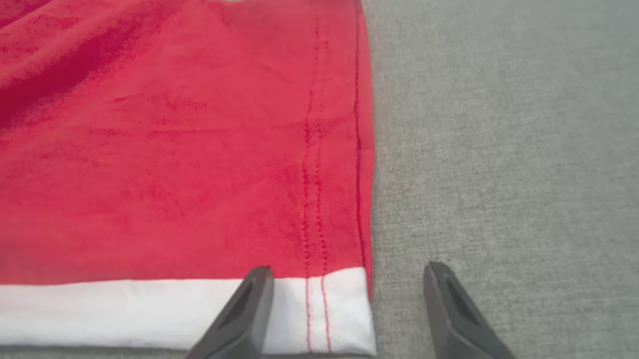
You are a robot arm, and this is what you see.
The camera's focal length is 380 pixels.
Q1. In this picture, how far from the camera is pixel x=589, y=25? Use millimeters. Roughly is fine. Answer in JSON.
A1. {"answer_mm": 142}

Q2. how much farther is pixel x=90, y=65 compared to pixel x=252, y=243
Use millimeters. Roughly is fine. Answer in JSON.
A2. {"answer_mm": 75}

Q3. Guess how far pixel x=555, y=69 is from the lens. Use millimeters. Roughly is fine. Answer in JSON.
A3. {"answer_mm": 131}

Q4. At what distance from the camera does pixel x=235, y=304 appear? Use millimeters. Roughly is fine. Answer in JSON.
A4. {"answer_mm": 87}

